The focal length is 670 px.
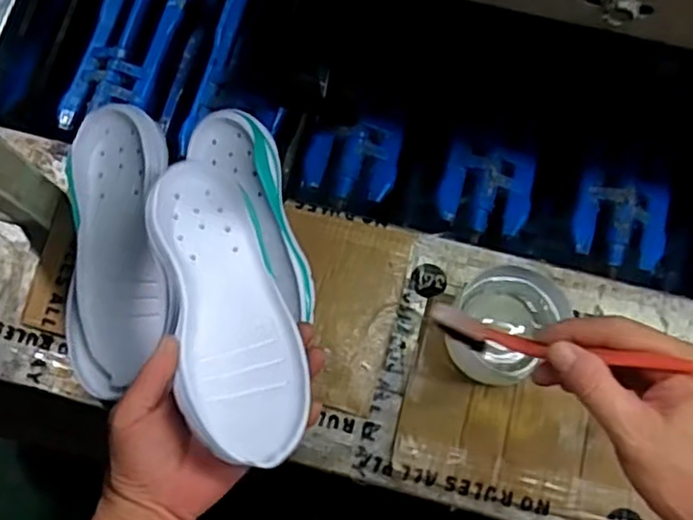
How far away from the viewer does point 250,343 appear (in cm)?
47.4

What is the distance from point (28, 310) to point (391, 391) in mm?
342

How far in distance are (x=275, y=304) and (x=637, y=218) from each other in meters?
0.394

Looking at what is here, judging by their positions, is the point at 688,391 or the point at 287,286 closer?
the point at 688,391

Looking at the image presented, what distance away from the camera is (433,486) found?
1.894ft

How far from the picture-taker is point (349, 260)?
63.1cm

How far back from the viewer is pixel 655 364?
34.5cm

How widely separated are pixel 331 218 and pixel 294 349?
193 millimetres

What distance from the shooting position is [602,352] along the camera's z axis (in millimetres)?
363

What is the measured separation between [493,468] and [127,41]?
0.585 meters

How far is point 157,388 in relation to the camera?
17.37 inches

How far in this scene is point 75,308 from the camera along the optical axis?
1.933 ft

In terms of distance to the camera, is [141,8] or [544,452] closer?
[544,452]

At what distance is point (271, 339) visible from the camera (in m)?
0.480

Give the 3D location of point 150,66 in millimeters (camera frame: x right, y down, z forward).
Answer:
(-216, -214, 737)

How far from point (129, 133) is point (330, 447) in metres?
0.330

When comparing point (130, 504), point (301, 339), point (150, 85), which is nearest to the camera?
point (130, 504)

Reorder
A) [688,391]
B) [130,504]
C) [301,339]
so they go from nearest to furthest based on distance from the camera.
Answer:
[688,391] → [130,504] → [301,339]

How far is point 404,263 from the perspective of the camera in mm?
626

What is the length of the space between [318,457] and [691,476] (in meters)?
0.337

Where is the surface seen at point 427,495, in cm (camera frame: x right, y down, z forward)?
(7.0, 20.3, 57.8)

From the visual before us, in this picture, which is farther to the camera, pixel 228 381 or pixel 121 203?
pixel 121 203

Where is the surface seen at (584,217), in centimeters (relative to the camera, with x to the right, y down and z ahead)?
(24.1, -4.3, 67.6)
